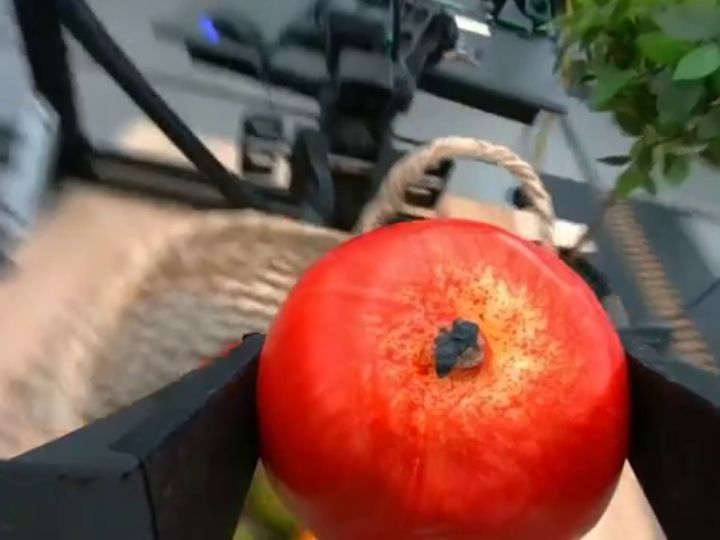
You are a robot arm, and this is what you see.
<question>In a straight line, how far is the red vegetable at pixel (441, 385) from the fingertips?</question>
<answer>I estimate 3.0 cm.</answer>
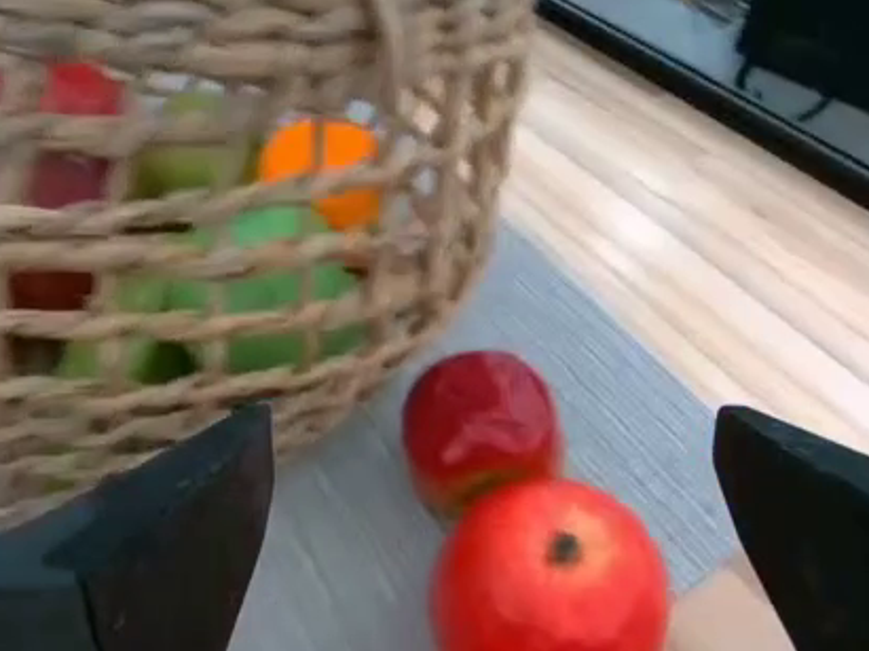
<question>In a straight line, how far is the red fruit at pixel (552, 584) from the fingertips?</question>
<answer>I estimate 10.4 cm.</answer>
